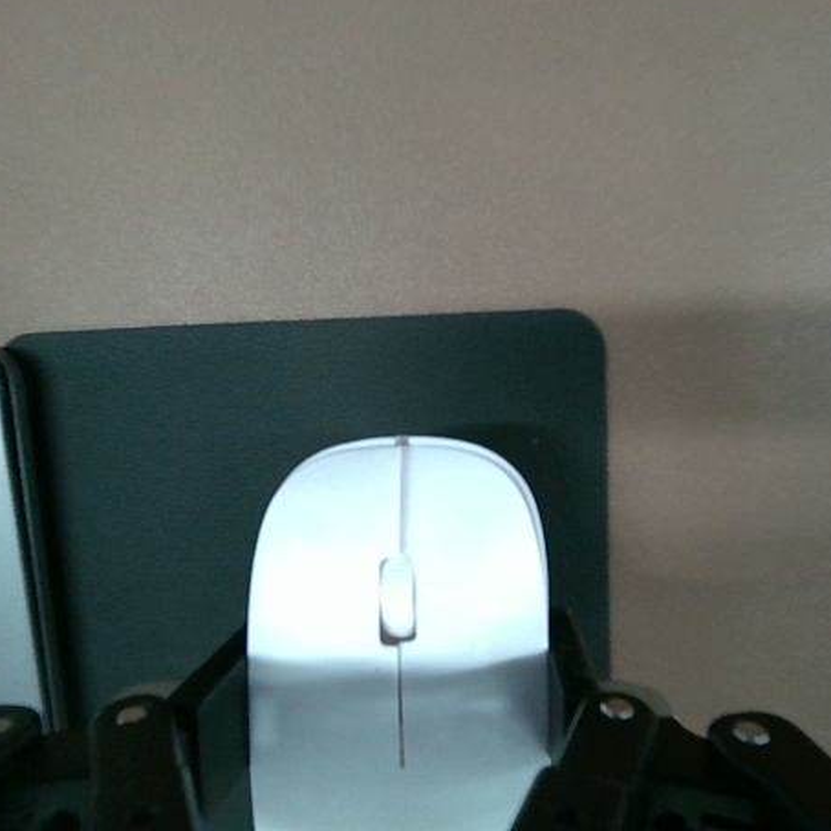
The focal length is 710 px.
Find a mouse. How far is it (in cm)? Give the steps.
Position in the image: (401, 588)
Edges: (248, 633), (548, 633)
Span in the image = 548 − 248 = 300 px
Real span ≈ 5.4 cm
Depth = focal length × real span ÷ span in the image = 710 × 5.4 ÷ 300 = 12.8 cm
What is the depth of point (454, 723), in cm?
12.4
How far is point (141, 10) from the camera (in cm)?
18.1
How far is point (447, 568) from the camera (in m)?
0.127
